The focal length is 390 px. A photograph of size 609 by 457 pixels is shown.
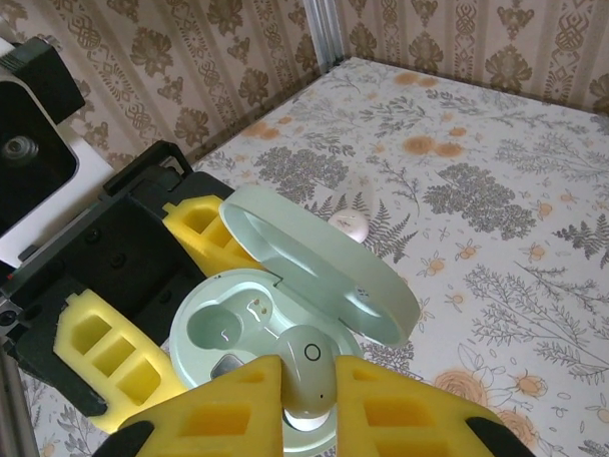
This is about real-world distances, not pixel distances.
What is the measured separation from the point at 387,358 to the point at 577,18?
17.61 inches

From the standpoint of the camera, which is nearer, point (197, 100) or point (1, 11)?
point (1, 11)

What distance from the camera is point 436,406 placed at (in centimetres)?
6.7

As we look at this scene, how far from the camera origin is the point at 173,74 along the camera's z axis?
0.63 meters

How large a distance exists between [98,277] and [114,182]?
1.42 inches

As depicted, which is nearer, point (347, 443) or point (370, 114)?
point (347, 443)

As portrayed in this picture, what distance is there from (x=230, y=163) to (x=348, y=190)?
21.2cm

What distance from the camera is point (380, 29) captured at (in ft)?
2.25

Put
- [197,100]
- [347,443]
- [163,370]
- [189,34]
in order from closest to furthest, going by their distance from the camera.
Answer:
[347,443] < [163,370] < [189,34] < [197,100]

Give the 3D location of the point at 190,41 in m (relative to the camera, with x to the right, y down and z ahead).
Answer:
(-0.184, -0.302, 0.627)

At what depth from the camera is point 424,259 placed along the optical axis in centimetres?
40.6

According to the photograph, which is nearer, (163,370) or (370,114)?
(163,370)

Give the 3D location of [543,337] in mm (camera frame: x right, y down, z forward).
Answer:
(200, 91, 325)

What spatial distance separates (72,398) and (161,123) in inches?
24.40

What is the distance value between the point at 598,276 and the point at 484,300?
0.10m

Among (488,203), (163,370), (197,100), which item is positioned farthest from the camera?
(197,100)

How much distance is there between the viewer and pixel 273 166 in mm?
580

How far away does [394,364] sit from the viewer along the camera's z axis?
0.34m

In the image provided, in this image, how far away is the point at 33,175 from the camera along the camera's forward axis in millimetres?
125

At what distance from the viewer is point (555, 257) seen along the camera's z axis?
1.213 feet

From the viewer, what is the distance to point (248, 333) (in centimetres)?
11.6

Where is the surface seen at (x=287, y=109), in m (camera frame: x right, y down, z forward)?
(-0.029, -0.207, 0.681)

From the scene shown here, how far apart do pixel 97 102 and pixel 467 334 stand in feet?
1.92
